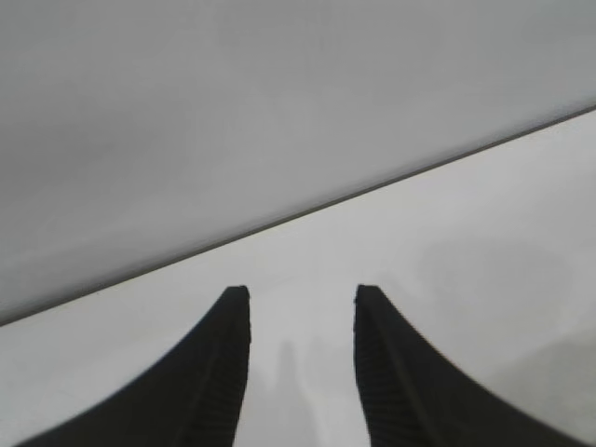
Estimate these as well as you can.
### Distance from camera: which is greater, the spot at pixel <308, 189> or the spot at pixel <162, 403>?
spot at pixel <308, 189>

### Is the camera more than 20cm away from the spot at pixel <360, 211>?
Yes

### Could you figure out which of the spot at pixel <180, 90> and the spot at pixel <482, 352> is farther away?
spot at pixel <482, 352>

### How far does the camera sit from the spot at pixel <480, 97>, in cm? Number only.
31.9

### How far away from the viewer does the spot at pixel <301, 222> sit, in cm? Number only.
32.6

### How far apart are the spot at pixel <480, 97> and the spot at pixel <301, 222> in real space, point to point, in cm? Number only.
14.4

